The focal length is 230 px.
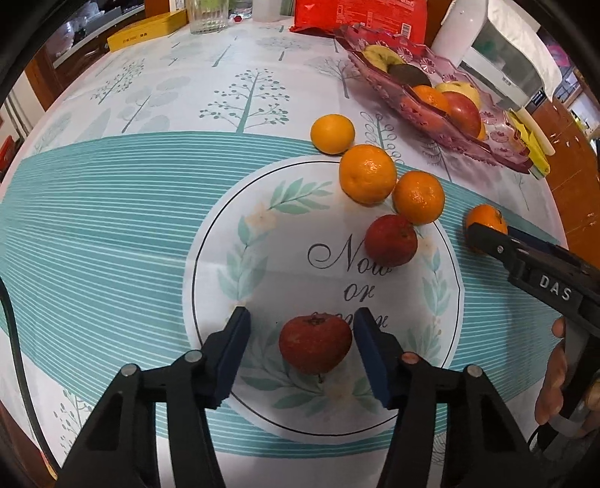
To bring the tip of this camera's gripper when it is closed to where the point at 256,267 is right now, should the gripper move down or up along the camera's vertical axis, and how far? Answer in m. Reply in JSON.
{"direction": "up", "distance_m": 0.027}

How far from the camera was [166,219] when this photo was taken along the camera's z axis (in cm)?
13.7

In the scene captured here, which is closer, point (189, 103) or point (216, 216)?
point (216, 216)

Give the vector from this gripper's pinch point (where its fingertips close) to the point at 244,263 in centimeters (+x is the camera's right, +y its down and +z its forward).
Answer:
(-3.2, -3.0, 0.6)

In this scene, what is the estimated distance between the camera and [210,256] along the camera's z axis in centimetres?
13.4

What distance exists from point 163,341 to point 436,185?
207 millimetres

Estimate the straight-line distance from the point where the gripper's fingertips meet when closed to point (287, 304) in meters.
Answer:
0.008

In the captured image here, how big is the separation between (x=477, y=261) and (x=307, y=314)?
166mm

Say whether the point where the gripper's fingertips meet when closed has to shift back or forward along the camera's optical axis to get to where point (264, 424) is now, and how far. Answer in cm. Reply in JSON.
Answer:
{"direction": "back", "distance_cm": 2.3}

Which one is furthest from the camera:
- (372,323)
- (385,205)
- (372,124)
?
(372,124)

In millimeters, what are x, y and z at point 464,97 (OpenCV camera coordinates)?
(178, -169, 154)

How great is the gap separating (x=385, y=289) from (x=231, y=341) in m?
0.10

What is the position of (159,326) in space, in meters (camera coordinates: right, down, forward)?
(-0.083, 0.043, 0.116)

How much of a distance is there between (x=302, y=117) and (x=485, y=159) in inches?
7.00

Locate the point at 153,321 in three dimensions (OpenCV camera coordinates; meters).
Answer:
(-0.088, 0.041, 0.116)

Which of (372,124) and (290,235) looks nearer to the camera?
(290,235)

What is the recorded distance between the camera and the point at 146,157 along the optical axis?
14.9 cm

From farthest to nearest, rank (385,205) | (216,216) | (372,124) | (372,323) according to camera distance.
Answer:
(372,124) > (385,205) > (216,216) > (372,323)

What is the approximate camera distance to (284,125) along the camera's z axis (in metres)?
0.18

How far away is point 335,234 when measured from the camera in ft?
0.49

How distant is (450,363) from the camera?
13.4 centimetres

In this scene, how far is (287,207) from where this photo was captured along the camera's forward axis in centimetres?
15.2

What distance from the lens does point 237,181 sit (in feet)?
0.50

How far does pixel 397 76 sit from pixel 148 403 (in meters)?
0.30

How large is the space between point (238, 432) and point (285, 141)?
209mm

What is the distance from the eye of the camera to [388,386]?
65 millimetres
